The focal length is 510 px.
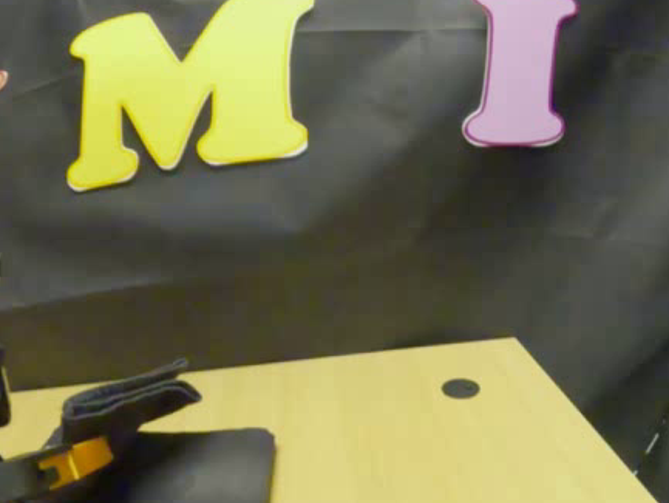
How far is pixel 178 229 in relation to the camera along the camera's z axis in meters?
0.725

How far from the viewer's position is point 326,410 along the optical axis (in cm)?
66.3

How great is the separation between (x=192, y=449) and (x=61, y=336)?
1.301 ft

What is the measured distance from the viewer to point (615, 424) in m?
0.805

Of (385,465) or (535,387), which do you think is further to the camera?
(535,387)

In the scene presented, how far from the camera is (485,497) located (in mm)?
438

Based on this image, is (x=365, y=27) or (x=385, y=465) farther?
(x=365, y=27)

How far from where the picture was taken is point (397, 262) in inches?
29.73

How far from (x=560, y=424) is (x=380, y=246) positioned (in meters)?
0.389

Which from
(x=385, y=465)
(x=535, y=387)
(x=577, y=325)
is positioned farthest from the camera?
(x=577, y=325)

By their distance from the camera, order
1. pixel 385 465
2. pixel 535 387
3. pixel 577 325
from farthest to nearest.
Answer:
pixel 577 325 > pixel 535 387 > pixel 385 465

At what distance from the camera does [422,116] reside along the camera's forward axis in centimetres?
68.1

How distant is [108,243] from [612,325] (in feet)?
2.813

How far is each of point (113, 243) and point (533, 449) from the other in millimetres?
686

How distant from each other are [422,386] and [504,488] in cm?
25.7

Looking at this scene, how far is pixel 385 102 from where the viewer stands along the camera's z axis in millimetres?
678

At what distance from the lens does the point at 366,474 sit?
515 mm

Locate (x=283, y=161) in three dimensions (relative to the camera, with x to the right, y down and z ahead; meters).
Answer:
(-0.077, -0.146, 0.702)

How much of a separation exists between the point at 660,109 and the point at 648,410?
66.6 centimetres

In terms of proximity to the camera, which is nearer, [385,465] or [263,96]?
[385,465]

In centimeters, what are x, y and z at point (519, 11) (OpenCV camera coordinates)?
(22.8, -42.4, 63.1)

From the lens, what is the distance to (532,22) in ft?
2.081

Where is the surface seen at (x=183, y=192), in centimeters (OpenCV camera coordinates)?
(-22.6, -10.7, 71.2)
